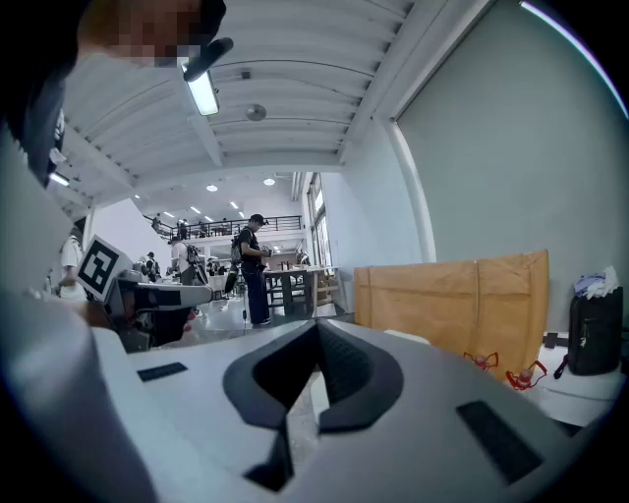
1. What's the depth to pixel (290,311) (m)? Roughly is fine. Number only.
2.4
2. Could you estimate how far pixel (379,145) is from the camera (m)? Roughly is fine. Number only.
1.4
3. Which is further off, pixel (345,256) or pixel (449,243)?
pixel (345,256)
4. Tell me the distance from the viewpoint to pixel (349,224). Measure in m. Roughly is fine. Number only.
2.4
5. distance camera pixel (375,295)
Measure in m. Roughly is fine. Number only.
1.6
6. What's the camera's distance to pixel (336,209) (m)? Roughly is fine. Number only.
2.9
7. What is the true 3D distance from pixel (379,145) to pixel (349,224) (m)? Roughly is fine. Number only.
1.3
